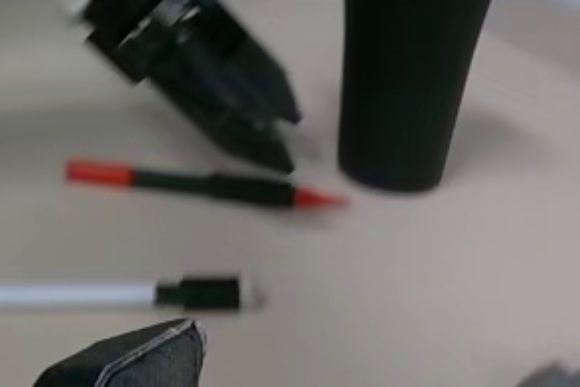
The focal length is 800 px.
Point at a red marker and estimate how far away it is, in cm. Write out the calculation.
Position in the image: (261, 193)
Opposite edges: (66, 171), (346, 202)
Size in the image = √((346 - 66)² + (202 - 171)²) = 282 px
Real size ≈ 13.9 cm
Depth = focal length · real size / size in the image = 800 · 13.9 / 282 = 39.4 cm
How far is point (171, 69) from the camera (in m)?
0.369
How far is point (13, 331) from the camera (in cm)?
29.5
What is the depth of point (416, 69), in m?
0.379
